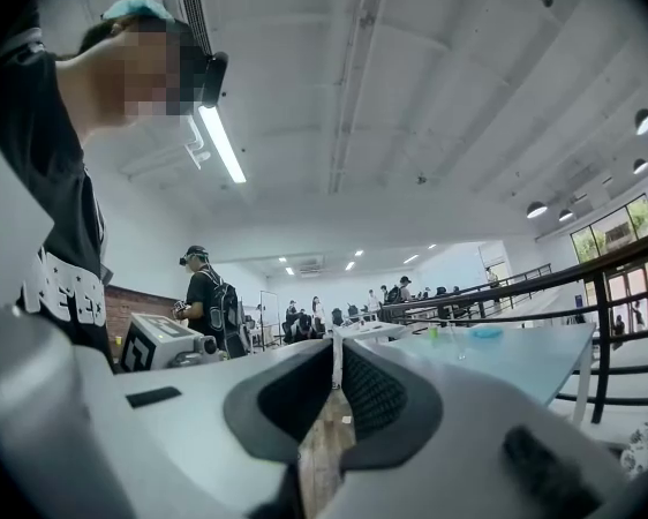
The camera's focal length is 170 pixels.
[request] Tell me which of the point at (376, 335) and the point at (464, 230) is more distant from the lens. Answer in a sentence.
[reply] Given the point at (376, 335) and the point at (464, 230), the farther one from the lens is the point at (464, 230).
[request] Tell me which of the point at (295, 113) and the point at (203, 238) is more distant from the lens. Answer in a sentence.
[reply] Given the point at (295, 113) and the point at (203, 238), the farther one from the lens is the point at (203, 238).
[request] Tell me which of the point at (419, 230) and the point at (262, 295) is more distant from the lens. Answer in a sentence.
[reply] Given the point at (419, 230) and the point at (262, 295), the farther one from the lens is the point at (262, 295).
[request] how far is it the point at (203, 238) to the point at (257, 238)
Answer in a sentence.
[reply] In the real scene, the point at (203, 238) and the point at (257, 238) are separated by 4.0 feet, point to point.
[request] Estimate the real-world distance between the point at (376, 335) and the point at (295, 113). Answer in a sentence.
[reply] The distance separating the point at (376, 335) and the point at (295, 113) is roughly 10.3 feet.
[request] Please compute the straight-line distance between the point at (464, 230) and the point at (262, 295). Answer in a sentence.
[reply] The point at (262, 295) lies at a distance from the point at (464, 230) of about 17.7 feet.
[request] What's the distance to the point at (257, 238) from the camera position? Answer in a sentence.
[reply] The distance between the camera and the point at (257, 238) comes out to 10.9 feet.
